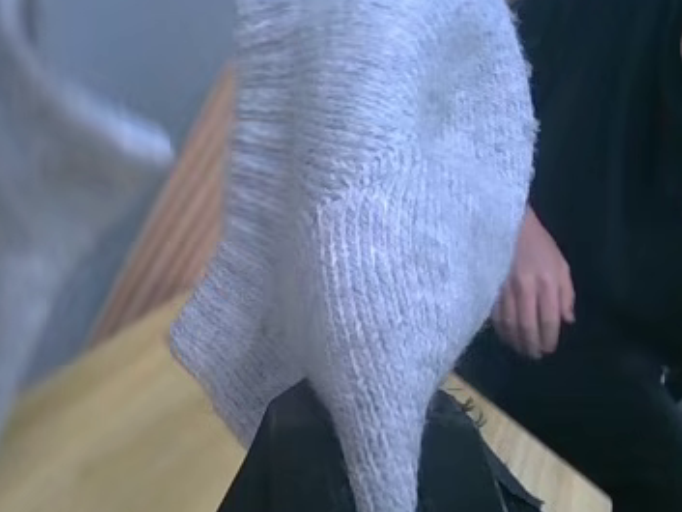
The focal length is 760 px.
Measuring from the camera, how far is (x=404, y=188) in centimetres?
8.6

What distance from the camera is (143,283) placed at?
0.423m

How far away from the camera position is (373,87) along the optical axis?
9.0 centimetres

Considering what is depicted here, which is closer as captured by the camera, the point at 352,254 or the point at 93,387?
the point at 352,254

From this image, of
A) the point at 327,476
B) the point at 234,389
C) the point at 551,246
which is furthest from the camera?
the point at 551,246

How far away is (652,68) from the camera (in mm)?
878

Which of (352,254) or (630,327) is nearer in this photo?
(352,254)

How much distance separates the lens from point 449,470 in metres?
0.066

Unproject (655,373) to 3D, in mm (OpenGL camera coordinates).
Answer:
(367, -139, -898)

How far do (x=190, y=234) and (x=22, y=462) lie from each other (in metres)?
0.172

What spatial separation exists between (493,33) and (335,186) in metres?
0.045

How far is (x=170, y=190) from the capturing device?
0.400 m

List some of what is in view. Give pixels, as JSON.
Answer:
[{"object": "light grey sock", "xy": [12, 259]}]

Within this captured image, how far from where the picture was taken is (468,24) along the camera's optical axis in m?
0.108

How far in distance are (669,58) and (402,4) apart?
0.867m

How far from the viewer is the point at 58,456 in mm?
277

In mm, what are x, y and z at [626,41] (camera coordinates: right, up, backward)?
(316, 236, -886)
